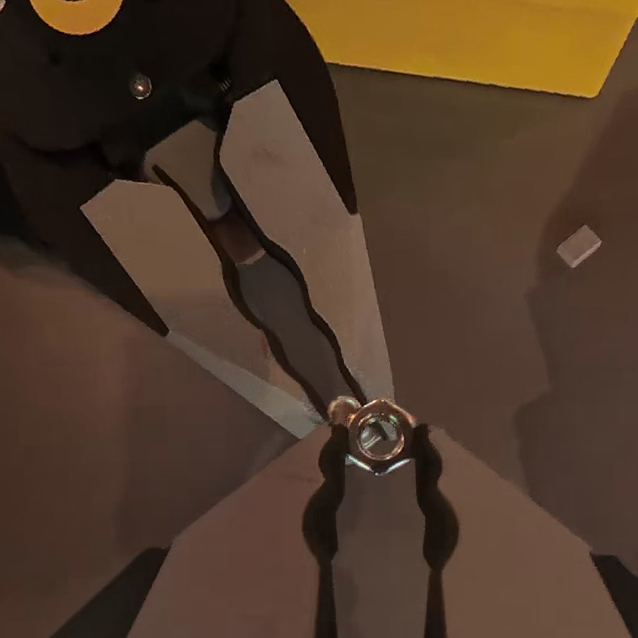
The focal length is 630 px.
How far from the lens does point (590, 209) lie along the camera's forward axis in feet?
0.968

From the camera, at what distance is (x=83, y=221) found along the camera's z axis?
19.4 cm

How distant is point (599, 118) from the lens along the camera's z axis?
1.019ft

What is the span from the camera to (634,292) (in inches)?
10.93

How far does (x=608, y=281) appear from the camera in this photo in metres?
0.281

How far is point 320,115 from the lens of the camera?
0.194 meters

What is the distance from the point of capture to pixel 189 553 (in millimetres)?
91

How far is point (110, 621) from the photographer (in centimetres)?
7.8
